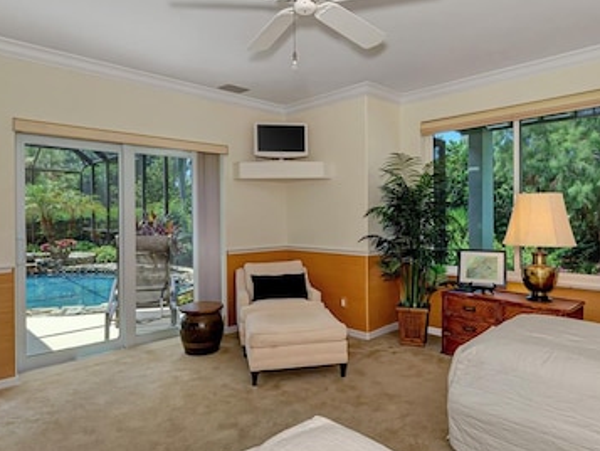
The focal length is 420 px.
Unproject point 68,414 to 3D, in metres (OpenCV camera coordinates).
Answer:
(-1.52, 1.24, 2.88)

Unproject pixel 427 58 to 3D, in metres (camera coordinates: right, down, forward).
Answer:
(1.08, -1.41, 3.47)

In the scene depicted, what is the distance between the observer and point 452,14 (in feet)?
8.79

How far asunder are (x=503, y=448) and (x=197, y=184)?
3731 mm

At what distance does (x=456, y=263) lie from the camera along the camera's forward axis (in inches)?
173

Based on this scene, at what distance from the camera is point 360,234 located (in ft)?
14.3

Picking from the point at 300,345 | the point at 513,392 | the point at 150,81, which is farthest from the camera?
the point at 150,81

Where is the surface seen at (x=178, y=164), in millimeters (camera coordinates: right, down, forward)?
(-1300, -670, 4582)

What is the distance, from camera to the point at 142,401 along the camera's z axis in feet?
10.0

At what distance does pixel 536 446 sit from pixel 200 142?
3.80 meters

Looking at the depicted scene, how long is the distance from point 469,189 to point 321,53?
205cm

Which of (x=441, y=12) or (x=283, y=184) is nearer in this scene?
(x=441, y=12)

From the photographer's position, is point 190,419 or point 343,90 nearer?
point 190,419

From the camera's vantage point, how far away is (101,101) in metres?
3.79

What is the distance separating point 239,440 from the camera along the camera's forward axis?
8.28 feet

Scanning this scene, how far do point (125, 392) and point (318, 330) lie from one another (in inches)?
58.8

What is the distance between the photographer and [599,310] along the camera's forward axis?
3388mm

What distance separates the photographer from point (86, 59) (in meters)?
3.60

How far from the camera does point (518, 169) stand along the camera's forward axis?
153 inches

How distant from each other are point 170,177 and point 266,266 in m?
1.39

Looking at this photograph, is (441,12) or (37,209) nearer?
(441,12)

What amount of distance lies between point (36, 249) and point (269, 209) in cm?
237

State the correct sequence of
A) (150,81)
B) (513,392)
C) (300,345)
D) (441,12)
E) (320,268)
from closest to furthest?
(513,392), (441,12), (300,345), (150,81), (320,268)
